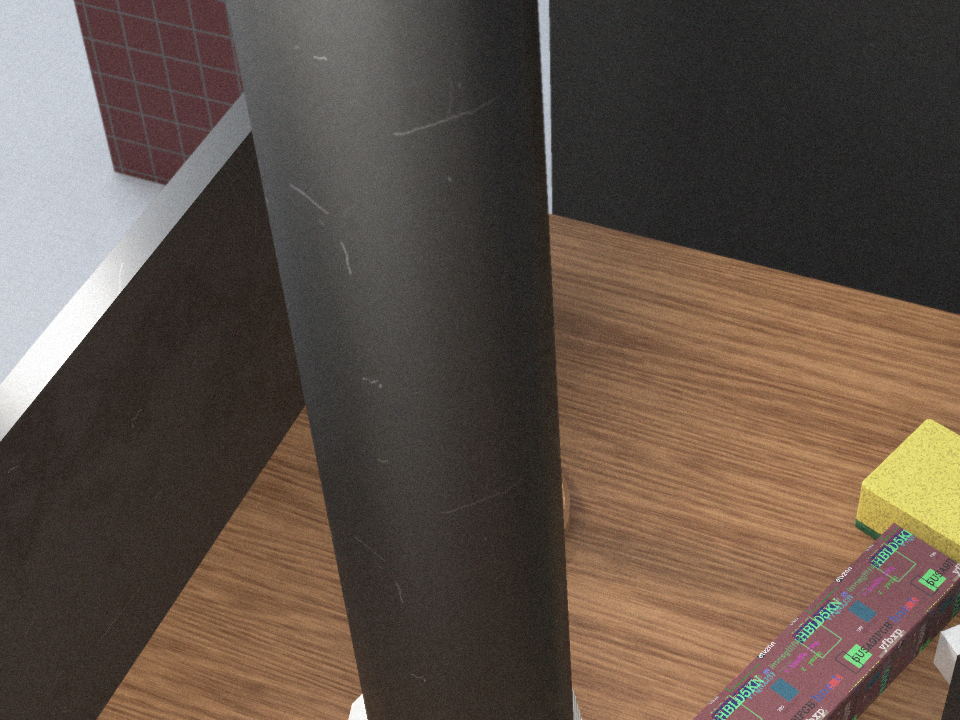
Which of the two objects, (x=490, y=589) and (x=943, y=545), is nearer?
(x=490, y=589)

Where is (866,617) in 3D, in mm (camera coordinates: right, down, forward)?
(203, 135, 949)

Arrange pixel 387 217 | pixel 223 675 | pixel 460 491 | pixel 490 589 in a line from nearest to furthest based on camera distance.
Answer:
1. pixel 387 217
2. pixel 460 491
3. pixel 490 589
4. pixel 223 675

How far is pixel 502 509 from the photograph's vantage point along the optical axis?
589 mm

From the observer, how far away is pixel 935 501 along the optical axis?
1.000 m

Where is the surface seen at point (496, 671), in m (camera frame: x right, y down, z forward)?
(0.006, 0.112, 0.651)

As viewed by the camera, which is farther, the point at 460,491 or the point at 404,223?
the point at 460,491

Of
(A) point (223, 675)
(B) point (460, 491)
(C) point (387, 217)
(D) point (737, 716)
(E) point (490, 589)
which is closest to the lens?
(C) point (387, 217)

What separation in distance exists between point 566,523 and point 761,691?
0.167 m

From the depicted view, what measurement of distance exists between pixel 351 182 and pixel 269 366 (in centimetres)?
58.4

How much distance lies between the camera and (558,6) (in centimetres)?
142.5

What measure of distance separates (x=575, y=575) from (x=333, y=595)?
0.137m

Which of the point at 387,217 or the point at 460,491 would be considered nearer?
the point at 387,217

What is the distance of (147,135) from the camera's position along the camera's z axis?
2490mm

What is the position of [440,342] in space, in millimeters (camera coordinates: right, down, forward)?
(-12, -5, 527)

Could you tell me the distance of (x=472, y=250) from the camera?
0.507 meters

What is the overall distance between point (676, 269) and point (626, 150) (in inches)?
12.67

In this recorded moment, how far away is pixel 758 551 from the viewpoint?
3.379 ft

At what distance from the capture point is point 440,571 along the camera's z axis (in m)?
0.604

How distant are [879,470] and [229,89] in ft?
4.964

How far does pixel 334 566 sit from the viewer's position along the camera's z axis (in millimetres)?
1034

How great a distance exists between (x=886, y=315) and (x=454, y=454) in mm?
657

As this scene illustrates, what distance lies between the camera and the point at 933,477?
101.2 centimetres
